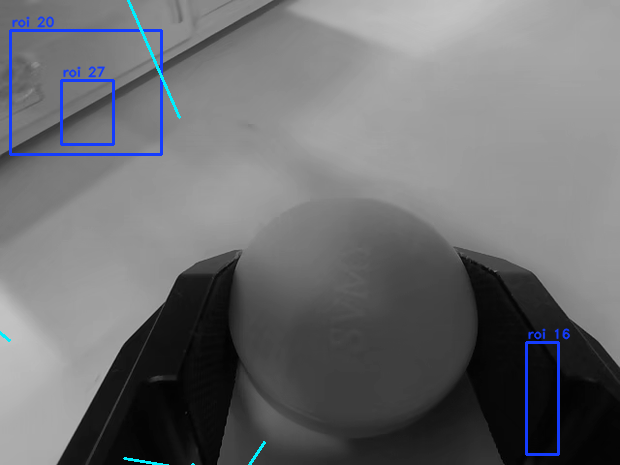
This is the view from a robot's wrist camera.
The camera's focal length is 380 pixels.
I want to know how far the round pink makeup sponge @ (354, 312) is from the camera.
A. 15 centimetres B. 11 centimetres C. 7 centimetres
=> C
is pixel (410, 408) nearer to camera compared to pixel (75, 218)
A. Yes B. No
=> A
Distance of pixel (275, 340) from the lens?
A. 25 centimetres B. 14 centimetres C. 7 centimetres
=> C
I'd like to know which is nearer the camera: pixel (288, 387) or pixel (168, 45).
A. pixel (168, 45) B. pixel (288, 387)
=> B
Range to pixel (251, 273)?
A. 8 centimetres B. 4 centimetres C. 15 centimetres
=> A
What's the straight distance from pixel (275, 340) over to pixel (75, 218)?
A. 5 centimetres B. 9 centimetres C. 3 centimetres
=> B
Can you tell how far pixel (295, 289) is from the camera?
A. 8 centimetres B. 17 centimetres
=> A
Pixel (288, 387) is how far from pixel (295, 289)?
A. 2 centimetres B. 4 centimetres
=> A
